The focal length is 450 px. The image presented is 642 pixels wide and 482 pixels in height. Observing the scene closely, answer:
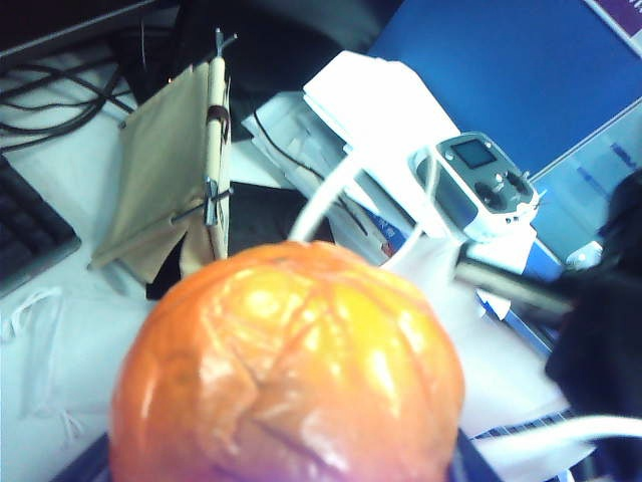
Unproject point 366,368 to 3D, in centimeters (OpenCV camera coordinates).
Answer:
(0.6, 2.1, 7.5)

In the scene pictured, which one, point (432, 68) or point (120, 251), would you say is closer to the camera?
point (120, 251)

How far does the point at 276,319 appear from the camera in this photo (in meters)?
0.079

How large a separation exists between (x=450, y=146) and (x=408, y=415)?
1.907ft

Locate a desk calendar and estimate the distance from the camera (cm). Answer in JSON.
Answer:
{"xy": [166, 171], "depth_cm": 42.2}

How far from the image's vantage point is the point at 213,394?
2.77 inches

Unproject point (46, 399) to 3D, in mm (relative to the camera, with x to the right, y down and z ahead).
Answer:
(-219, 122, 354)

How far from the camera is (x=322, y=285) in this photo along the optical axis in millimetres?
86

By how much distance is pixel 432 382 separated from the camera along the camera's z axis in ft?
0.272

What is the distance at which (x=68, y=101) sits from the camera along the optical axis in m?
0.507

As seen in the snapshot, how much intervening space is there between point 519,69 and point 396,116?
189 mm

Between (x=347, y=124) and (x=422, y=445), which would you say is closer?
(x=422, y=445)

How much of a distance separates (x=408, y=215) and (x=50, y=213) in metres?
0.387

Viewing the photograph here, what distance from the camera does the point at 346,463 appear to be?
2.73 inches

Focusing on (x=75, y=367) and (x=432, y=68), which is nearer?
(x=75, y=367)

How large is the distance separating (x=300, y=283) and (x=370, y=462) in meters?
0.032

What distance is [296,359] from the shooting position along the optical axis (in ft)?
0.243

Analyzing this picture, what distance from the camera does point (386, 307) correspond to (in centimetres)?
8.6
